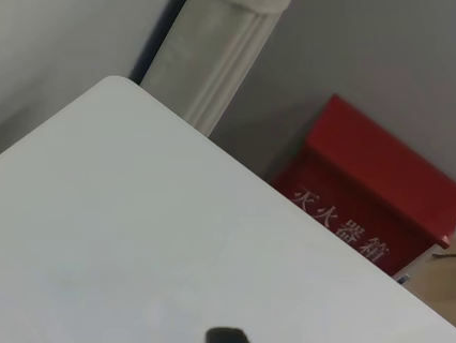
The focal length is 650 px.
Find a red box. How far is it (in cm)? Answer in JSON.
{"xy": [374, 196], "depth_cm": 141.9}
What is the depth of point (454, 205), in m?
1.501
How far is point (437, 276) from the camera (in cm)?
208.1
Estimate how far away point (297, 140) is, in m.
1.654
